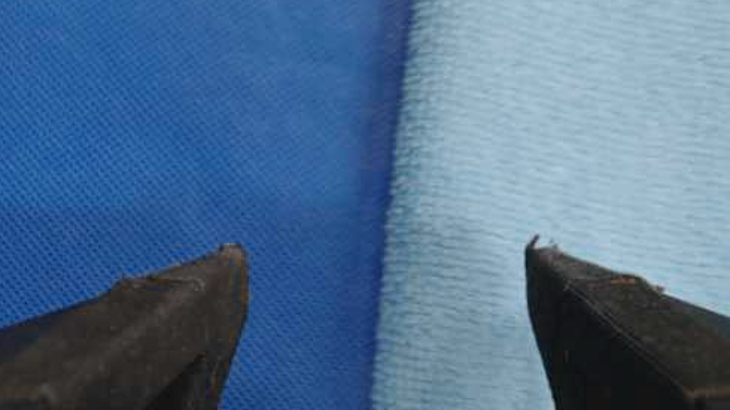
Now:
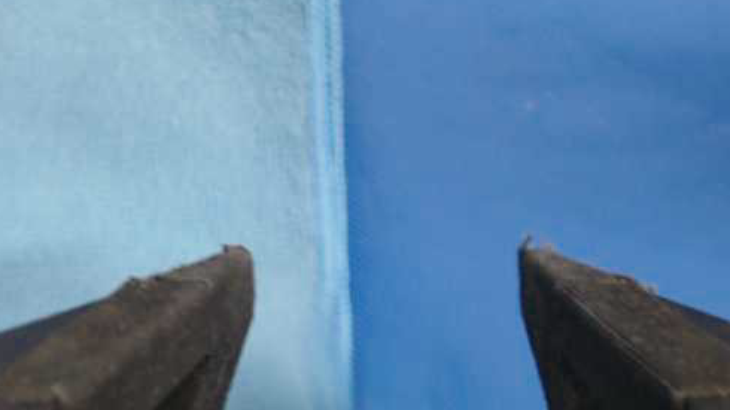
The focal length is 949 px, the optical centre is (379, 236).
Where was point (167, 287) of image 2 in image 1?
on the gripper
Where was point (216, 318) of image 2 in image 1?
on the gripper
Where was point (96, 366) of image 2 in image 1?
on the gripper
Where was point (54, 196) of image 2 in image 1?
out of view
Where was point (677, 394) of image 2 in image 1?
on the gripper
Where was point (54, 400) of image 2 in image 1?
on the gripper
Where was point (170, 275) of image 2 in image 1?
on the gripper
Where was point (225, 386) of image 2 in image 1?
on the gripper
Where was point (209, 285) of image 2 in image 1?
on the gripper
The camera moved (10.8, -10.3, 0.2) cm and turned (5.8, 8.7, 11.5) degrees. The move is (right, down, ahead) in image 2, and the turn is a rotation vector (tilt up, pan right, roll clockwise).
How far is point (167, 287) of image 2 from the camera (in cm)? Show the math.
Match in image 1: it moves with the camera, so can't triangulate
Depth by eye ≈ 13.5 cm
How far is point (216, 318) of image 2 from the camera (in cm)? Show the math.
Match in image 1: it moves with the camera, so can't triangulate
Depth by eye ≈ 14.0 cm
